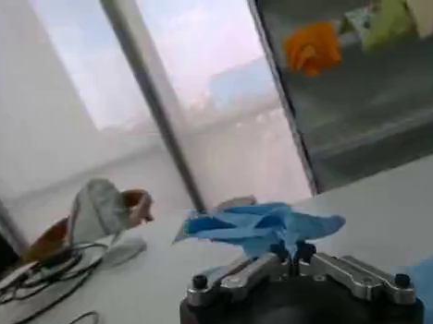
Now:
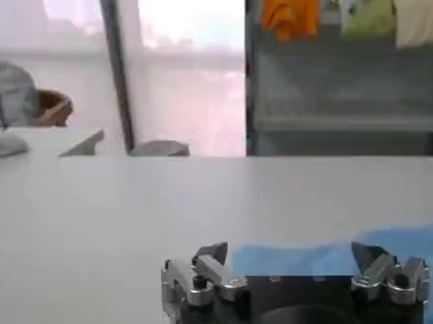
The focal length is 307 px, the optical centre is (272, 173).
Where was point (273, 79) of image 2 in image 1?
[311, 110]
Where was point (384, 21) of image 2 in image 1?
[399, 21]
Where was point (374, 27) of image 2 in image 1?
[392, 30]
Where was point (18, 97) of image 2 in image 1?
[110, 205]
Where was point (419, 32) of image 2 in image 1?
out of view
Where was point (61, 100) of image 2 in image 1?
[141, 195]
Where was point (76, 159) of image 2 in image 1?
[186, 241]
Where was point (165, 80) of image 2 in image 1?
[215, 146]
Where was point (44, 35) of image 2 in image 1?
[111, 146]
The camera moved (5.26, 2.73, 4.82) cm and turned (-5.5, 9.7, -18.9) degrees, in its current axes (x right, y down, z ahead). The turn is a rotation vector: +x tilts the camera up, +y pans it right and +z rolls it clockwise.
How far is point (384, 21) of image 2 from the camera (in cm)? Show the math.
Match in image 1: (399, 21)
Lens distortion: small
With the camera's turn undone = (399, 21) rotated by (5.5, -9.7, 18.9) degrees = (392, 36)
Shift in y = 36 - 21 = 15 px
Pixels from centre = 36 - 173 = -137 px
Depth = (focal length × move down - pixels from centre × move ahead) / shift = (307 × 2.73 - (-137) × 4.82) / 15 = (838.11 - (-660.34)) / 15 = 1498.45 / 15 = 99.9 cm
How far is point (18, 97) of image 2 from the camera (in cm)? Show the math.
Match in image 1: (110, 205)
Lens distortion: small
With the camera's turn undone = (110, 205) rotated by (5.5, -9.7, 18.9) degrees = (40, 108)
Shift in x = 40 - 18 = 22 px
Pixels from centre = 40 - 272 = -232 px
Depth = (focal length × move right - pixels from centre × move ahead) / shift = (307 × 5.26 - (-232) × 4.82) / 22 = (1614.82 - (-1118.24)) / 22 = 2733.06 / 22 = 124.2 cm
